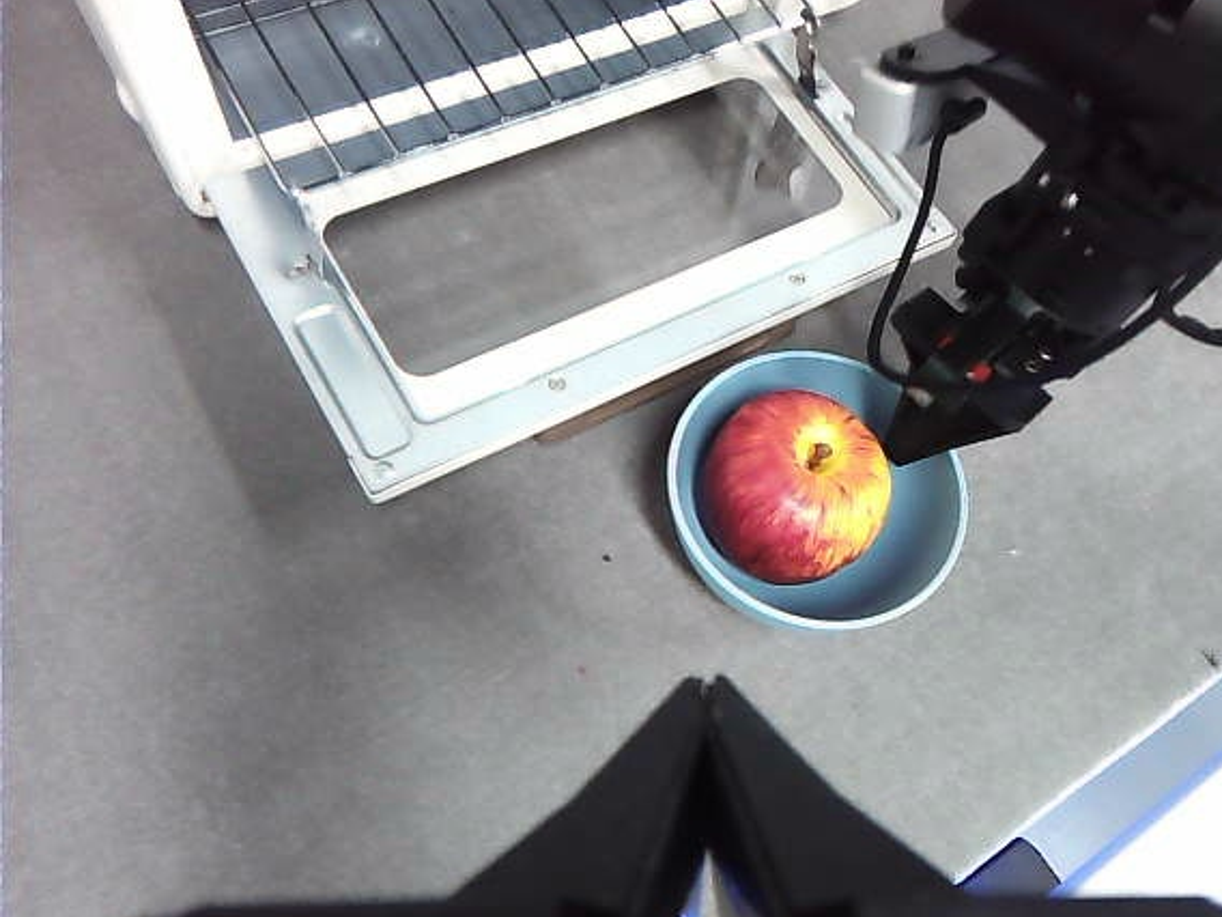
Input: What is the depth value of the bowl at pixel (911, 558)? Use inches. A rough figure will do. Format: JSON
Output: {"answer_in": 15}
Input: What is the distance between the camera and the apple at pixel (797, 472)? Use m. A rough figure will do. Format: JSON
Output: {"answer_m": 0.37}
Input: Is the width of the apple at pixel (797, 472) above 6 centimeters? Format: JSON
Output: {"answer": true}
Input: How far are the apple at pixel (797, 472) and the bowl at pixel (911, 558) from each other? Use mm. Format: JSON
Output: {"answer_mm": 64}
